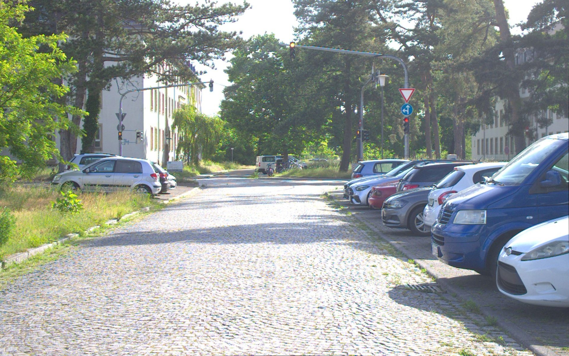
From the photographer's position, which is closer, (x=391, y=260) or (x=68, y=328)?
(x=68, y=328)

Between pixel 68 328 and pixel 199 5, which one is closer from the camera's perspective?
pixel 68 328

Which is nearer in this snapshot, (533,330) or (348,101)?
(533,330)

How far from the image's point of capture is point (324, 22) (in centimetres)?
7684

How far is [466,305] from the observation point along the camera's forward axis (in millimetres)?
11476

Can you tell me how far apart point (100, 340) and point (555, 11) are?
105 feet

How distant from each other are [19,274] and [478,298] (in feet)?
20.6

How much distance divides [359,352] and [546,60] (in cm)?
2888

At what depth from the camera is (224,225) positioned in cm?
2205

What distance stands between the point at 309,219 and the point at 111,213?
4.85m

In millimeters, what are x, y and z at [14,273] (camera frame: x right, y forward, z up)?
(-3700, 14010, -1358)

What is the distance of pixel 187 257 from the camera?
49.9ft

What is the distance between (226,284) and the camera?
40.2 feet

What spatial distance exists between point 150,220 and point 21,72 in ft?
35.9

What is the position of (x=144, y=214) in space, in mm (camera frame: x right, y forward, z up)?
(-3757, 27609, -1071)

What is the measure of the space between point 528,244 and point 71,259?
25.6 feet

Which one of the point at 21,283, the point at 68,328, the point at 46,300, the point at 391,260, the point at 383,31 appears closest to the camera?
the point at 68,328

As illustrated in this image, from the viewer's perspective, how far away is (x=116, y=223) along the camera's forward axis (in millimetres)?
23121

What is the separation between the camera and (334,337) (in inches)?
350

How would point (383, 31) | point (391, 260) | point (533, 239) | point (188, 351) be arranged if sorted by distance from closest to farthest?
point (188, 351), point (533, 239), point (391, 260), point (383, 31)

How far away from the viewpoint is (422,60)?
70985 millimetres

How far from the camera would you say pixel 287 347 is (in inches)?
329

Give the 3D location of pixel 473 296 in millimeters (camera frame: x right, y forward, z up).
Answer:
(2191, 11684, -1393)
